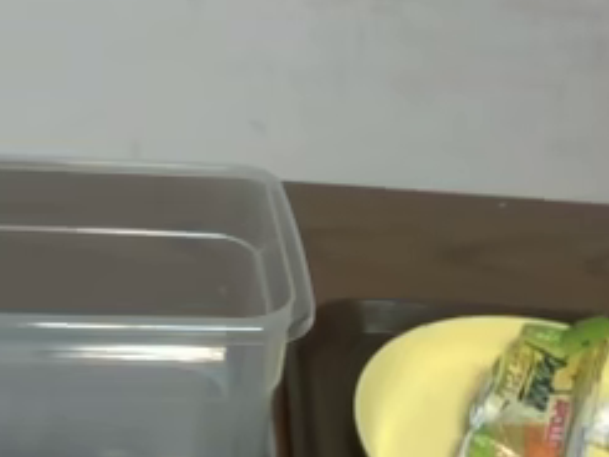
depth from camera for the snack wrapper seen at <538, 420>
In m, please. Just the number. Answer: 0.374
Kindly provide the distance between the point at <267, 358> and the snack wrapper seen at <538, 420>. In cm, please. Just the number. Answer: 16.9
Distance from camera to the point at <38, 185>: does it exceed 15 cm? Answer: Yes.
